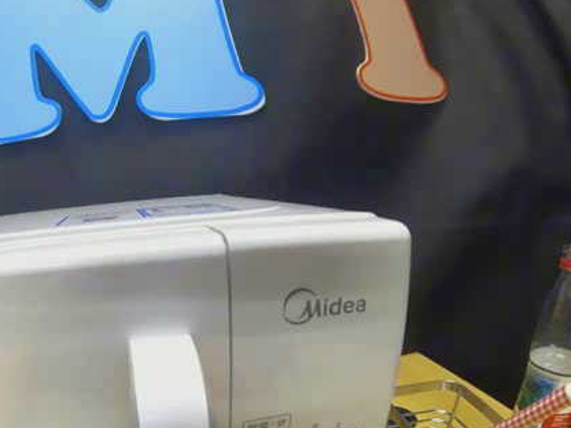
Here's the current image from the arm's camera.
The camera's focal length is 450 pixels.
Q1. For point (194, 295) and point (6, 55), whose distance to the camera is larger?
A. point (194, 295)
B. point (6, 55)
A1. B

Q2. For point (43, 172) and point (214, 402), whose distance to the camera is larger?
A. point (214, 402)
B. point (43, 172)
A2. B

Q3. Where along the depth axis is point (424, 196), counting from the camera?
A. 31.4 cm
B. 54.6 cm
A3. B

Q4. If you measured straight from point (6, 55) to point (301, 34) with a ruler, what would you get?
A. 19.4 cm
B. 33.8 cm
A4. B

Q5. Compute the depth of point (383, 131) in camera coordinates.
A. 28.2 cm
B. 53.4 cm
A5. B

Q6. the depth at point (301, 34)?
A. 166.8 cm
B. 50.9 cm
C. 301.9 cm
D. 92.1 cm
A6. B

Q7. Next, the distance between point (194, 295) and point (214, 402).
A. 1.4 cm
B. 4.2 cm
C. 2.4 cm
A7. B

